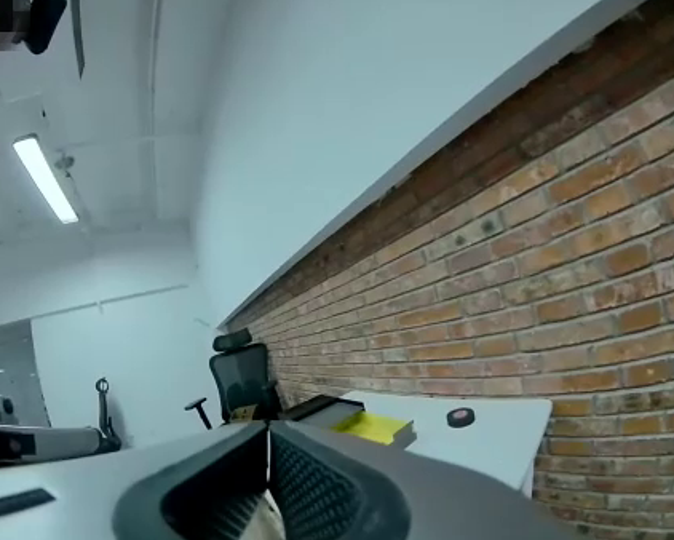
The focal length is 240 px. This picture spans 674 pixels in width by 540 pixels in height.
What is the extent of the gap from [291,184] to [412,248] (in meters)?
0.552

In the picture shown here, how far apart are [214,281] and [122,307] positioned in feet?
4.536

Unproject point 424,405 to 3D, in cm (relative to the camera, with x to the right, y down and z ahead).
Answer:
(30.3, 42.6, 72.6)

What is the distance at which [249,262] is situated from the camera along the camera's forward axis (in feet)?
4.846

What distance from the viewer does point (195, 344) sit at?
102.06 inches

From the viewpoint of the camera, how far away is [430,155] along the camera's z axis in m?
0.643

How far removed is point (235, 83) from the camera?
4.030ft

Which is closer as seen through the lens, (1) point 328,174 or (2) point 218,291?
(1) point 328,174

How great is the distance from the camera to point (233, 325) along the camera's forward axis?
99.07 inches

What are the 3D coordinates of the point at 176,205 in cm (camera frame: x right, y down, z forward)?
(-204.3, -92.1, 268.4)

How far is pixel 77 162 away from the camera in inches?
54.70

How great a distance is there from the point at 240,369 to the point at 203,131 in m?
2.144

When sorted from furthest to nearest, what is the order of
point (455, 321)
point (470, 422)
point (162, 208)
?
point (162, 208), point (455, 321), point (470, 422)

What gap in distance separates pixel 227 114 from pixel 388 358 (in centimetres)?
173.1

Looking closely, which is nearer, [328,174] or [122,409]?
[328,174]

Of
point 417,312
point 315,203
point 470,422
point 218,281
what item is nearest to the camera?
point 470,422

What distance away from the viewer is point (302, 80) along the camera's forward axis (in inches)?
32.18

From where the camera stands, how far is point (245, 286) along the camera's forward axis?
1.620 metres

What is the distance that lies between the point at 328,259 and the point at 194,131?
1.924 meters

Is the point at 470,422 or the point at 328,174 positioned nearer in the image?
the point at 470,422

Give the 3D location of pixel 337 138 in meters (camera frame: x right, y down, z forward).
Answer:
(0.017, -0.425, 0.756)

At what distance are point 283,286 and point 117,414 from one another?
266.1cm

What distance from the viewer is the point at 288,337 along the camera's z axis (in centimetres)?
151.7
